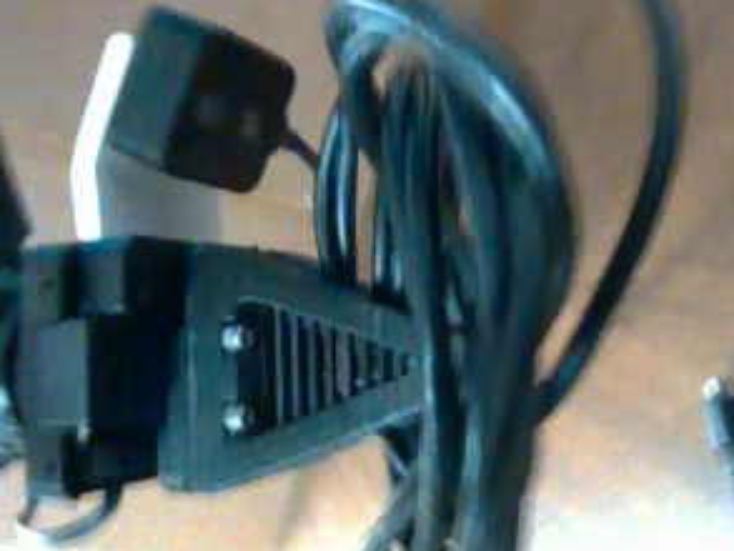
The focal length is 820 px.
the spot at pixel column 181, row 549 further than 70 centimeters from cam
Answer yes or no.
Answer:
yes
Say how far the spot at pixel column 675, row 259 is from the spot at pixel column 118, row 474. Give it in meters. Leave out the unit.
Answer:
0.251
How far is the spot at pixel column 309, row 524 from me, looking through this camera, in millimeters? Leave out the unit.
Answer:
844
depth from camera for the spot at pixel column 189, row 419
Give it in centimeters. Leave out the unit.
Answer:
22.7
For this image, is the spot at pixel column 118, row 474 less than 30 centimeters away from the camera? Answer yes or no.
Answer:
yes
